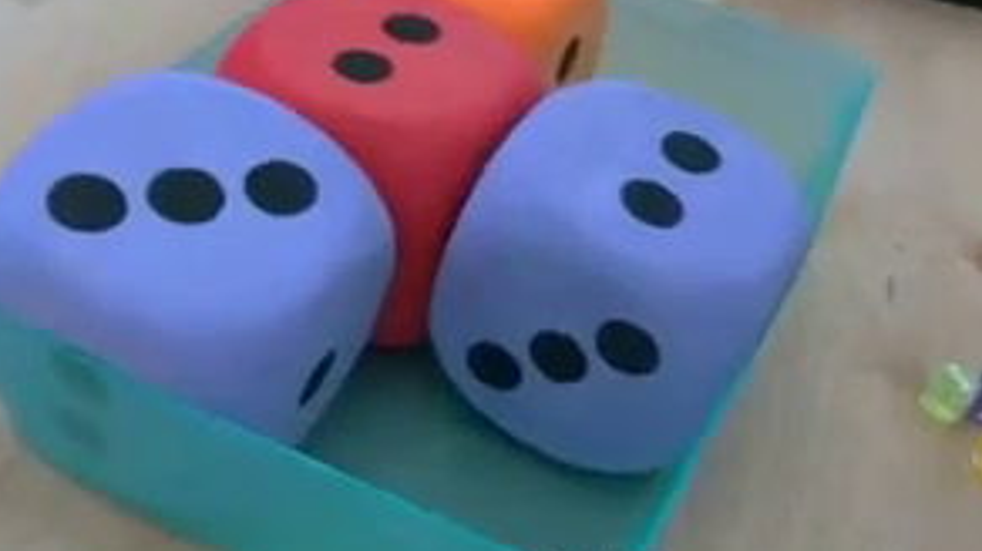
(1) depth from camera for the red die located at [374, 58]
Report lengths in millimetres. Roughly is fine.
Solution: 281 mm.
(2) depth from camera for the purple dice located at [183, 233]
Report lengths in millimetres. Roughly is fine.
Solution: 241 mm.
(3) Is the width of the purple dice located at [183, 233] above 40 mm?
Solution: Yep.
